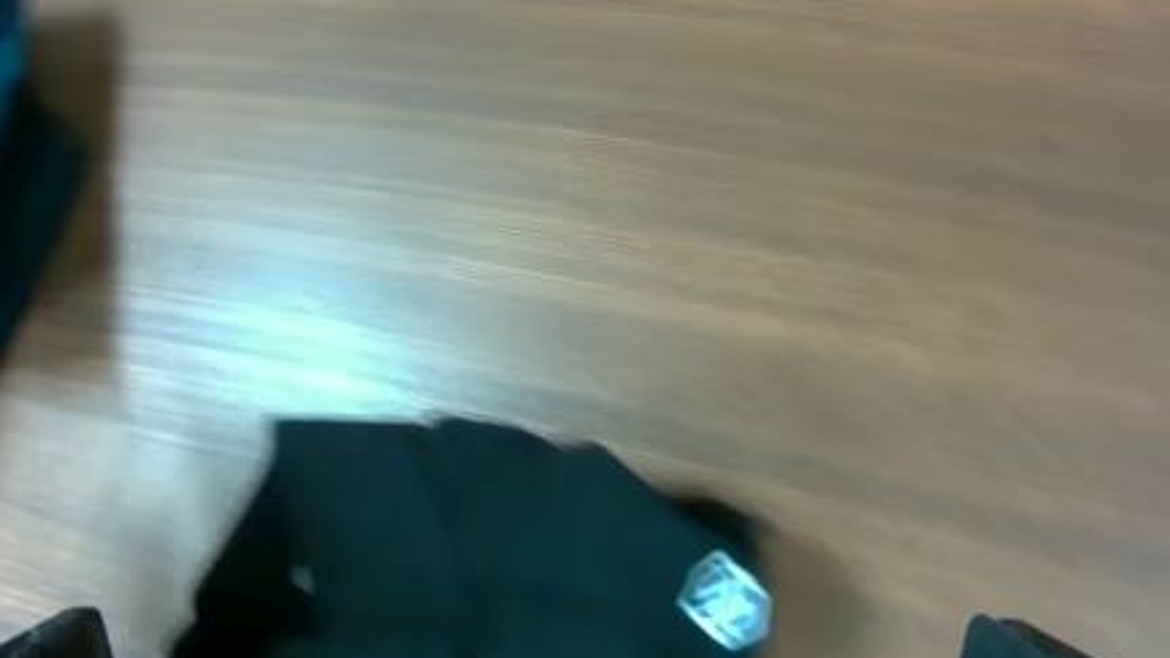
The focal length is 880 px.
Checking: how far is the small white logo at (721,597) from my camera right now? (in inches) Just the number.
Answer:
10.7
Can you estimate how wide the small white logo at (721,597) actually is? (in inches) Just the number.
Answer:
1.1
